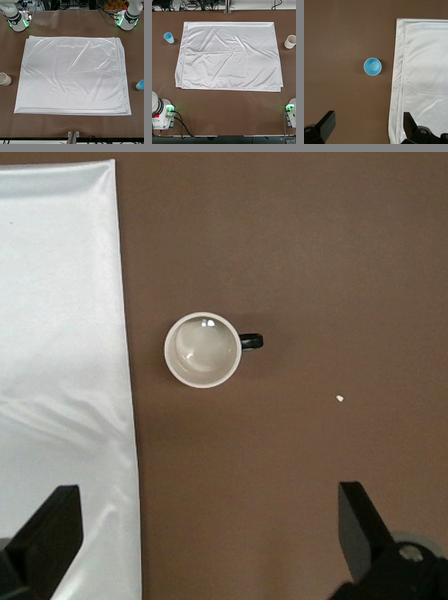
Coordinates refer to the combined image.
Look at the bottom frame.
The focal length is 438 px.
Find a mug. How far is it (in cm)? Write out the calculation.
Location: (205, 348)
Edge pixels: (186, 383), (219, 316)
Size in the image = sqrt((219 - 186)^2 + (383 - 316)^2) = 75 px
Real size ≈ 10.4 cm
Depth = focal length * real size / size in the image = 438 * 10.4 / 75 = 60.7 cm
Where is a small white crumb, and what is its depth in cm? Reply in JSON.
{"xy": [340, 397], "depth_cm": 64.2}
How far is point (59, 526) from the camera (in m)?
0.131
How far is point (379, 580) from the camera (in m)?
0.095
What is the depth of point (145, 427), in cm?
63.5
